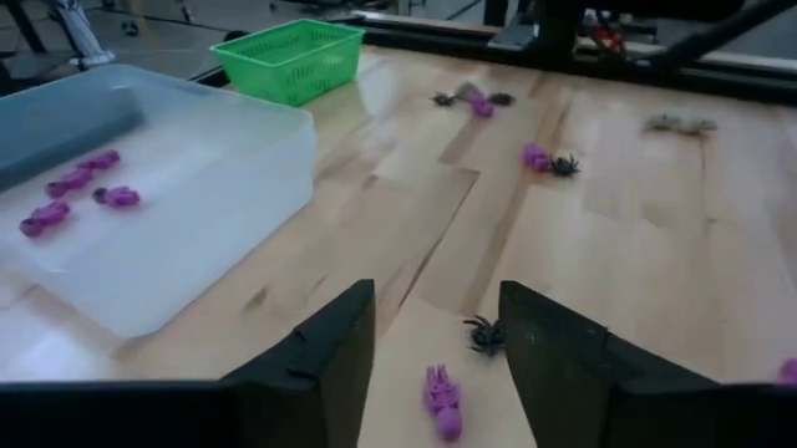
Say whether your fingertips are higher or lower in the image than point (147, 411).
higher
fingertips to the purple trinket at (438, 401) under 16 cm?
yes
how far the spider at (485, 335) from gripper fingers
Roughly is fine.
approx. 13 cm
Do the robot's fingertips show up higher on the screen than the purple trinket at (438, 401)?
yes
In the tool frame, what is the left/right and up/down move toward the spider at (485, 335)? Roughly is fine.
right by 4 cm; down by 8 cm
